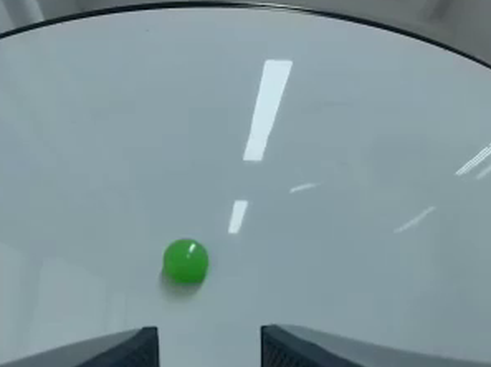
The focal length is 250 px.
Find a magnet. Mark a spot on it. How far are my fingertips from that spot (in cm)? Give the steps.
Where the fingertips would meet: at (230, 323), depth: about 11.0 cm
Magnet: at (185, 265), depth: about 16.4 cm
Forward = object depth - fingertip depth = 16.4 - 11.0 = 5.4 cm
Right of the fingertips: about -2.6 cm
Down from the fingertips: about -1.5 cm
Distance = sqrt(forward^2 + right^2 + down^2) = sqrt(5.4^2 + (-2.6)^2 + (-1.5)^2) = 6.2 cm
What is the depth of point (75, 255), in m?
0.176
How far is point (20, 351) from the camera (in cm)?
14.3
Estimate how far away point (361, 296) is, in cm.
16.2
